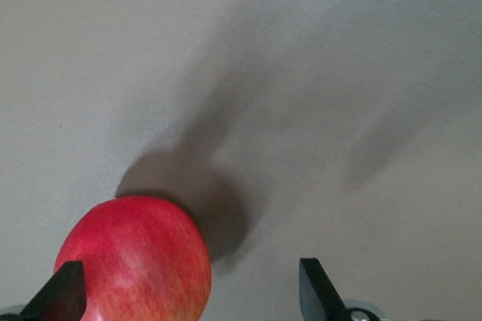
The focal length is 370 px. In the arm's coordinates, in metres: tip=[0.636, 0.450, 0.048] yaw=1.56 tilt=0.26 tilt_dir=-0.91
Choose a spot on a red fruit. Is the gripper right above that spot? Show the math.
Red fruit: pixel (140, 248)
Where the gripper would land: (192, 266)
Error right in the picture: about -0.019 m
Error up in the picture: about 0.016 m
Picture right, in the arm's axes = (cos(yaw), sin(yaw)) = (cos(1.56), sin(1.56)) = (0.011, 1.000)
Picture up, in the arm's axes = (-sin(yaw), cos(yaw)) = (-1.000, 0.011)
Move = error right * picture right + error up * picture up = -0.019 * (0.011, 1.000) + 0.016 * (-1.000, 0.011) = (-0.016, -0.019) m
Target = tip + move = (0.636, 0.450) + (-0.016, -0.019) = (0.620, 0.431) m
Distance to move = sqrt((-0.016)^2 + (-0.019)^2) = 0.025 m
Lined up (within 0.02 m)? 0.025 >= 0.02, so no
